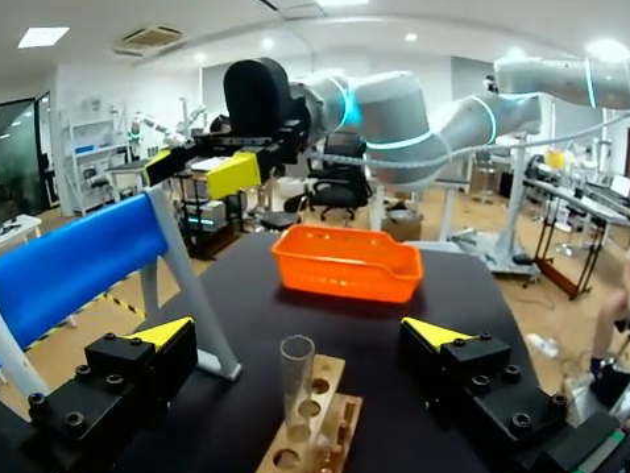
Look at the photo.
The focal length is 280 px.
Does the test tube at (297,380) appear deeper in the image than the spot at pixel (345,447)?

No.

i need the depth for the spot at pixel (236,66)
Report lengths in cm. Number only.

23.6

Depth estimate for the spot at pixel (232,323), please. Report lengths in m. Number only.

0.465

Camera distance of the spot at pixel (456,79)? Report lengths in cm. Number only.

415.3

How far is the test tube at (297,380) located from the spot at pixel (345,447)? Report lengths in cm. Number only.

17.3

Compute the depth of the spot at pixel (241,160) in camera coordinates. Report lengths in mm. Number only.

191

